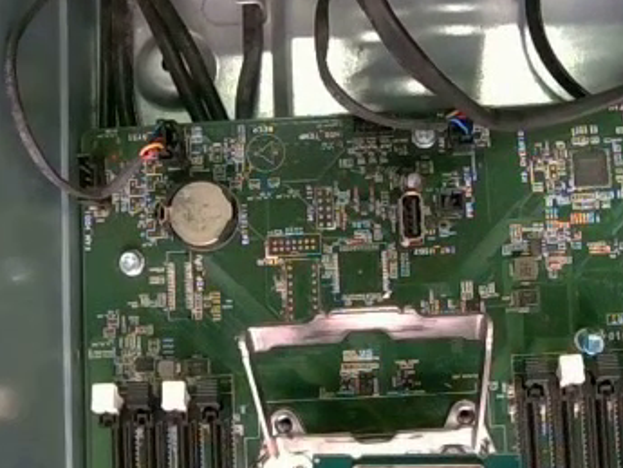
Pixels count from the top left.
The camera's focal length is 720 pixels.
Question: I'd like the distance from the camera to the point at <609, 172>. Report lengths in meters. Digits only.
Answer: 0.219

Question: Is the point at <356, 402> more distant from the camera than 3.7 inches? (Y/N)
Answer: Y

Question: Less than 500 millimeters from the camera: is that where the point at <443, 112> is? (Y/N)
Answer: Y

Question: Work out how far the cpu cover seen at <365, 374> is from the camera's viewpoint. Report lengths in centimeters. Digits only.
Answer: 22.1

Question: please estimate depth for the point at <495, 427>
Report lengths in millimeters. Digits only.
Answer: 215

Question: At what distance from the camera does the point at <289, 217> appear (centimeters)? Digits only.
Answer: 22.8

